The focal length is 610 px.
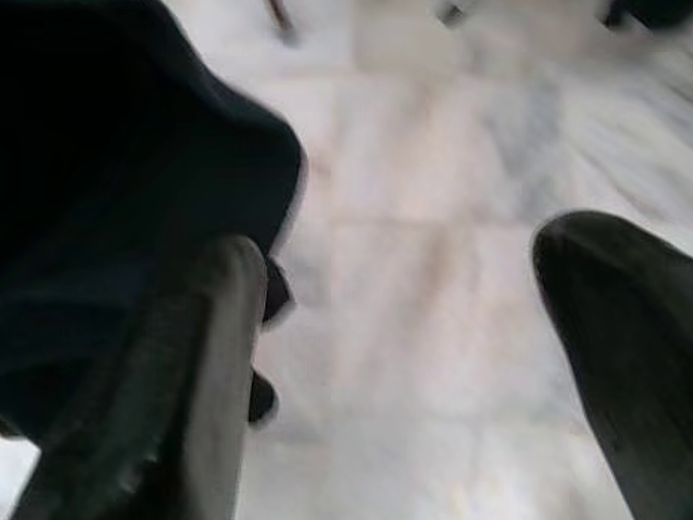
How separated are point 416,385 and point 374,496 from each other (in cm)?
15.4

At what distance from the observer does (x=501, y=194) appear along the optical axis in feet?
3.029

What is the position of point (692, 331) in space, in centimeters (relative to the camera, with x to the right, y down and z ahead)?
(3.7, 0.8, 6.5)

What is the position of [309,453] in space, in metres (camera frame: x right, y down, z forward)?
(-0.049, 0.256, 0.796)

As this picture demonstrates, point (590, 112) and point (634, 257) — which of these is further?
point (590, 112)

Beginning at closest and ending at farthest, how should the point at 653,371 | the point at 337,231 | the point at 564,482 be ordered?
the point at 653,371 → the point at 564,482 → the point at 337,231

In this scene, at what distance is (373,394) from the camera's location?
0.820 m

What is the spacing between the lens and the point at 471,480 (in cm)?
76.8

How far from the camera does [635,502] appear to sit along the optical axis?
0.077 meters

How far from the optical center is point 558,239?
0.094 metres

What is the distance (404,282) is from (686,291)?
2.661ft

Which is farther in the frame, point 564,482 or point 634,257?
point 564,482

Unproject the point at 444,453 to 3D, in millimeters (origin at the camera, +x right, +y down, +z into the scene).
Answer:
(126, 251, 784)

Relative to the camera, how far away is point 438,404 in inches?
31.90

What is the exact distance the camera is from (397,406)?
812 millimetres

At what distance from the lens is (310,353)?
848 millimetres

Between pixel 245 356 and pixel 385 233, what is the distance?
0.834m

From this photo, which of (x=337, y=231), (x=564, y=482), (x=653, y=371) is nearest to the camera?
(x=653, y=371)

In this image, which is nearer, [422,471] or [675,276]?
[675,276]

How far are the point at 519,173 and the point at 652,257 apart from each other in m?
0.898

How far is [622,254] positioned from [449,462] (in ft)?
2.471

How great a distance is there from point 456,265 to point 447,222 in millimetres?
70

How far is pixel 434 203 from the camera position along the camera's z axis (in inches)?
36.41
